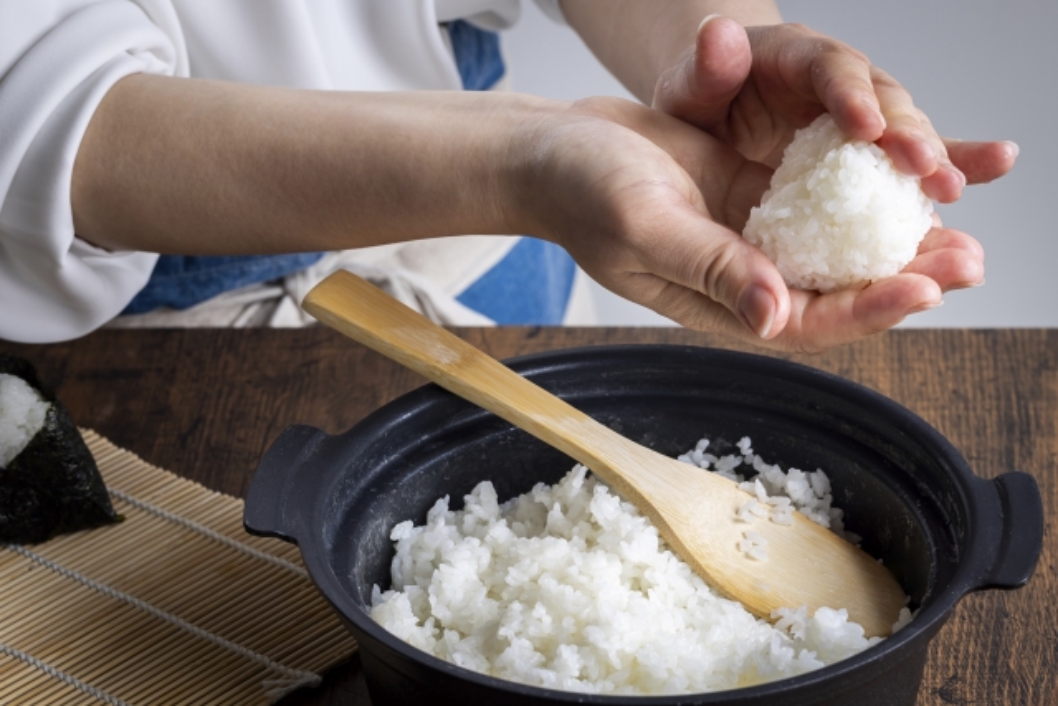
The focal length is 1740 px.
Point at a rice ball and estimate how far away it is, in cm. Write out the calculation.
Position in the image: (838, 212)
Edge pixels: (752, 209), (931, 222)
Size in the image = √((931 - 752)² + (222 - 209)²) = 179 px
Physical size ≈ 6.1 cm
Distance = focal length × physical size / size in the image = 1740 × 6.1 / 179 = 59.3 cm
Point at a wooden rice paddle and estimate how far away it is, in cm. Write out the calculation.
Position in the image: (629, 470)
Edge pixels: (316, 286), (891, 624)
Size in the image = √((891 - 316)² + (624 - 286)²) = 667 px
Physical size ≈ 23.3 cm
Distance = focal length × physical size / size in the image = 1740 × 23.3 / 667 = 60.8 cm
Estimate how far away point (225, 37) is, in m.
0.80
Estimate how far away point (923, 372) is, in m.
0.77
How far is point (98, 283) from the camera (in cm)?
74.4
